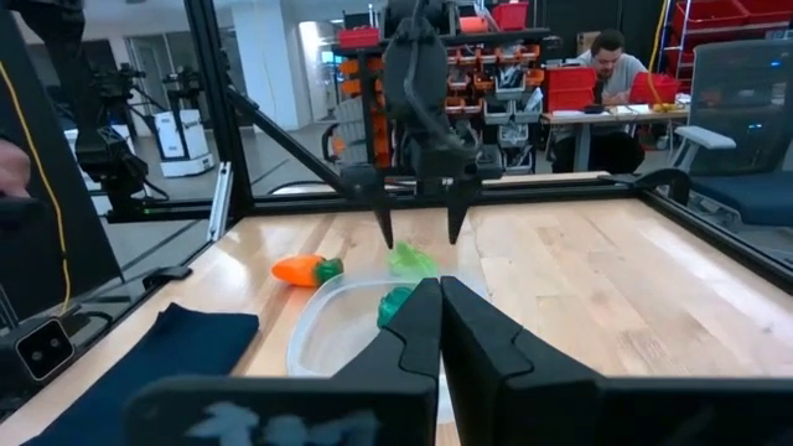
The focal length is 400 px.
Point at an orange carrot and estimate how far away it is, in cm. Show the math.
Location: (306, 270)
Endpoints: (271, 270), (342, 270)
Apparent size = 342 - 271 = 71 px
Actual size ≈ 9.4 cm
Distance from the camera = focal length * actual size / apparent size = 400 * 9.4 / 71 = 53.0 cm
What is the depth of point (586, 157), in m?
2.667
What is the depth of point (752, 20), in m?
3.899
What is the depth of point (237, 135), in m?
0.738
